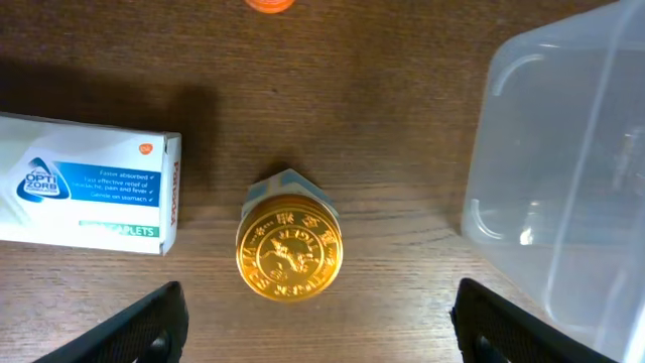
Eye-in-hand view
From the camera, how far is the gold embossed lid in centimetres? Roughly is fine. About 12 cm
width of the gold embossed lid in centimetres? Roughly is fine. About 4 cm
